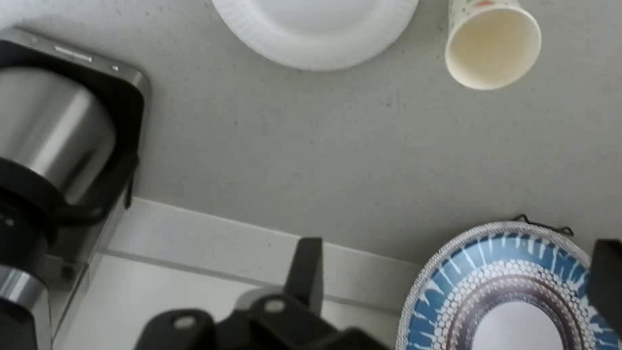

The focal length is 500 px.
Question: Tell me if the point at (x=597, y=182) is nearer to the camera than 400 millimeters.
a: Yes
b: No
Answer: b

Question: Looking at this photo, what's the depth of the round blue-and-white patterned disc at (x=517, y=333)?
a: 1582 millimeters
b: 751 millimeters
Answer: b

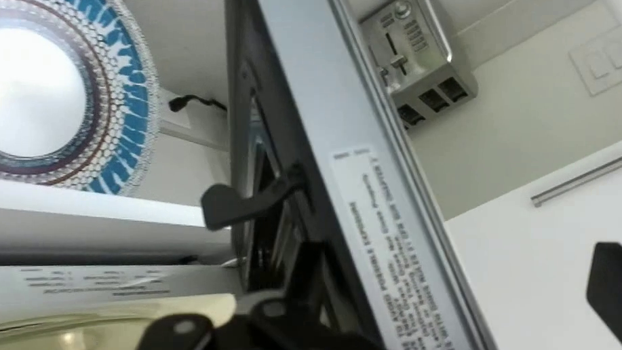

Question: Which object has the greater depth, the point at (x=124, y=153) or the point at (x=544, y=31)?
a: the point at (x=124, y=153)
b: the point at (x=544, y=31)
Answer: b

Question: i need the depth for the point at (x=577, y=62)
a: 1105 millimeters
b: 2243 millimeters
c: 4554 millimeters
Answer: a

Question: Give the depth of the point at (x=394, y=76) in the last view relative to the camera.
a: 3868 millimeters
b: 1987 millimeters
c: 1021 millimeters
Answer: c

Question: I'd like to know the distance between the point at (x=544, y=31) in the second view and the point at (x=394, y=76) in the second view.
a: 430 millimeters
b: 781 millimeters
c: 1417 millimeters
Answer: a

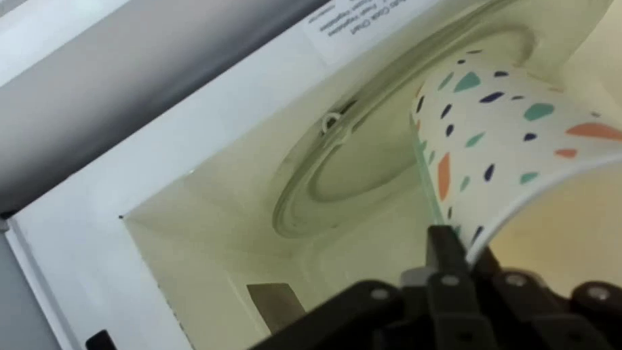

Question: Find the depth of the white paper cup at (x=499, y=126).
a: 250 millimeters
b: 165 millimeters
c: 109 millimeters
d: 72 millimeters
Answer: b

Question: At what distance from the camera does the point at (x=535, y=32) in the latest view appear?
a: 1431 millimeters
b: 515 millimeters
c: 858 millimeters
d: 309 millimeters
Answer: d

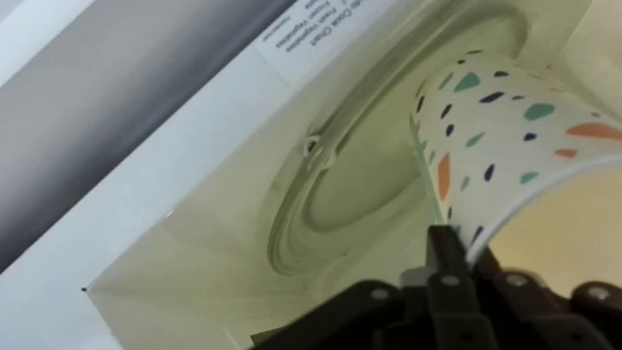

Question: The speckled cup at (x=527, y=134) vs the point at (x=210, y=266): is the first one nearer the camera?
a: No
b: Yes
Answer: b

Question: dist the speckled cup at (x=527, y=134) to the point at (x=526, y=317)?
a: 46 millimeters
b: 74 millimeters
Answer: b

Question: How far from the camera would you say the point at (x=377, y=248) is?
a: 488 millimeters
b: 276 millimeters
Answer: a

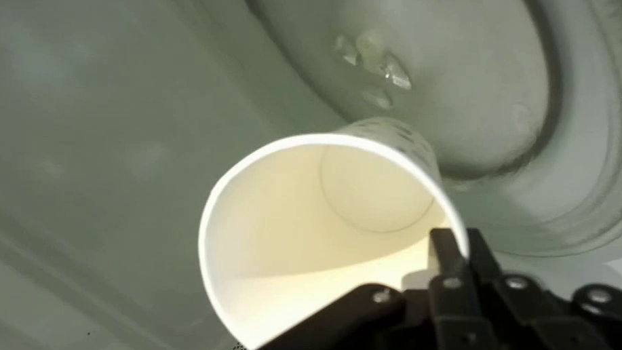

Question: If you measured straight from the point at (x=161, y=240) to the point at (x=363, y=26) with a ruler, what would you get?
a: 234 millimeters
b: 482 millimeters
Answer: a

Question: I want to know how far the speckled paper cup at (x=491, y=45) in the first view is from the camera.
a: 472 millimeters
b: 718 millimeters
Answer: a

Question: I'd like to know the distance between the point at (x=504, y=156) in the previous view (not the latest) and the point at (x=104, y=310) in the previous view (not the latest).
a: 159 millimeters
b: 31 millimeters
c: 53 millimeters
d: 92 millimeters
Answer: a

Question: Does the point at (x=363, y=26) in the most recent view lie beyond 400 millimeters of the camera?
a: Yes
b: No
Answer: b

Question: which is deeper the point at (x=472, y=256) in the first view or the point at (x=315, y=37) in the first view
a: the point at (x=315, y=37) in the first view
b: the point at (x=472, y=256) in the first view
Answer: b

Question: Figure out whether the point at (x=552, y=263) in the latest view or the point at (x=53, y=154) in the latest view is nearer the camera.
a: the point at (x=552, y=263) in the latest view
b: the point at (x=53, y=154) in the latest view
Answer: a

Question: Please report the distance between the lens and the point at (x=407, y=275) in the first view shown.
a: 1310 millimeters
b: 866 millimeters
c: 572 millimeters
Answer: b

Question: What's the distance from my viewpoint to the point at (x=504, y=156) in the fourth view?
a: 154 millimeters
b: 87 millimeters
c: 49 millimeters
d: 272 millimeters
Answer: a

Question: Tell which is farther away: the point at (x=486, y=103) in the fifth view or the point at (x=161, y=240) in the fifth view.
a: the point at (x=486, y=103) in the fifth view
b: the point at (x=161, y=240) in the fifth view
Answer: b

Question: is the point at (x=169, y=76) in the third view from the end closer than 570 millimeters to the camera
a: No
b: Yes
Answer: b

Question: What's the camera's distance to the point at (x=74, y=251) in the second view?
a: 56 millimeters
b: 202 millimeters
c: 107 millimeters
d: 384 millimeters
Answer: d

